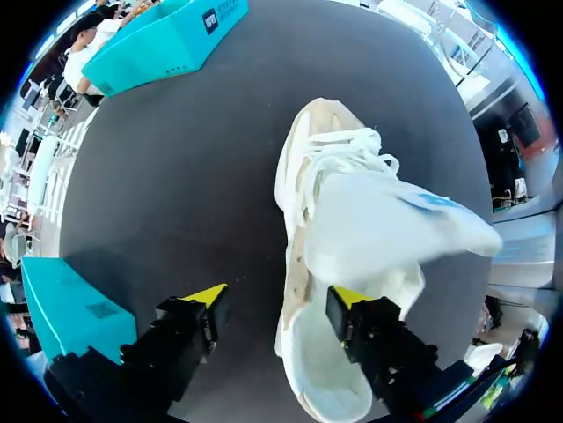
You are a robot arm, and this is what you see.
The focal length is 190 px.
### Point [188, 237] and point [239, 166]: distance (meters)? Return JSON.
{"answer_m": 0.101}

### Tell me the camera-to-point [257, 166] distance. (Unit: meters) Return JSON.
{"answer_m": 0.206}

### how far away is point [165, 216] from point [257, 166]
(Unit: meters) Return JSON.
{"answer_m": 0.128}

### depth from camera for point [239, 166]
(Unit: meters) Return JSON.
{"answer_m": 0.207}

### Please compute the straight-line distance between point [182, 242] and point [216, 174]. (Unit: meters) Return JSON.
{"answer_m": 0.090}

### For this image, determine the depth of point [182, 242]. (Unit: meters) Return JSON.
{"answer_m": 0.194}

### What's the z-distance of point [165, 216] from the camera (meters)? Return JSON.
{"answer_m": 0.199}

